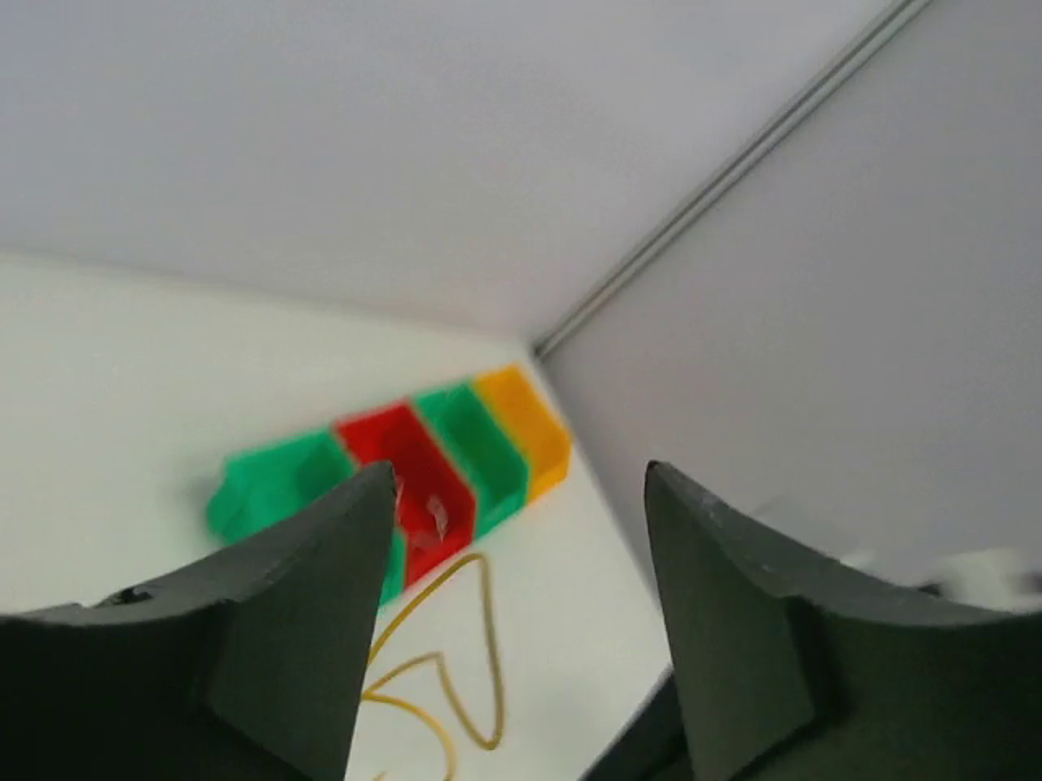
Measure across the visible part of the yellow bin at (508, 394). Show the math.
Actual span ≈ 17.8 cm
Opposite edges: (502, 370), (555, 484)
Span in the image = sqrt((555 - 502)^2 + (484 - 370)^2) = 126 px
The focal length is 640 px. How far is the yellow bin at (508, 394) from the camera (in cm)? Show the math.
Distance from the camera = focal length * actual span / span in the image = 640 * 17.8 / 126 = 90.4 cm
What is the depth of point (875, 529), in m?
0.814
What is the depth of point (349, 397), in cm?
78.4
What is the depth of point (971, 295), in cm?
75.7
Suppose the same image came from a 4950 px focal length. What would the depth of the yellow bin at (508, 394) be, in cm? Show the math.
Distance from the camera = focal length * actual span / span in the image = 4950 * 17.8 / 126 = 699.3 cm
